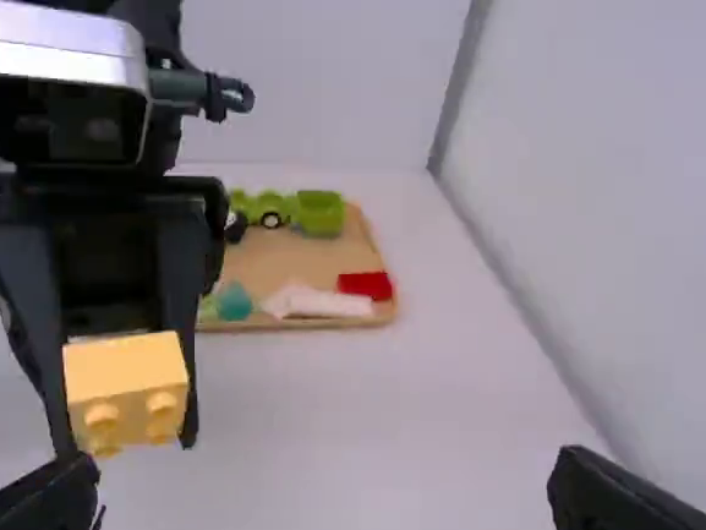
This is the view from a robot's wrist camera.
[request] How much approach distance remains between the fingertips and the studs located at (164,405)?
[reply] 1.2 inches.
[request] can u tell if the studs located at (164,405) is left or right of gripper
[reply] Left.
